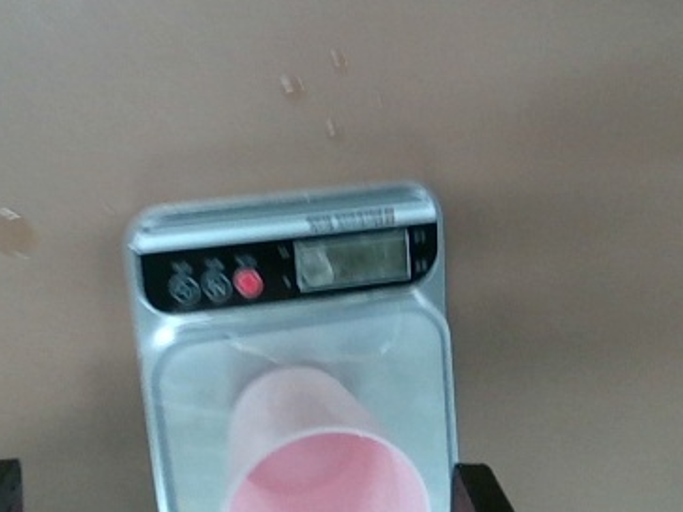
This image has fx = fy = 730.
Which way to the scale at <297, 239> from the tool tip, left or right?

right

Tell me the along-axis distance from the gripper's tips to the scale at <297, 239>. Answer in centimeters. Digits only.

18.0

